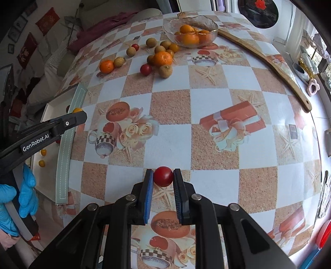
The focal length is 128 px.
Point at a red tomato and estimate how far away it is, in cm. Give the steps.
Position in the image: (163, 176)
Endpoints: (163, 166), (163, 187)
Size in the image = 187 - 166 = 21 px
True size ≈ 2.1 cm
Distance from the camera = focal length × true size / size in the image = 128 × 2.1 / 21 = 12.8 cm
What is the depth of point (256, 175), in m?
0.13
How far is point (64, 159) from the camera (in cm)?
20.7
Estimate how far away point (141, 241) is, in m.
0.14
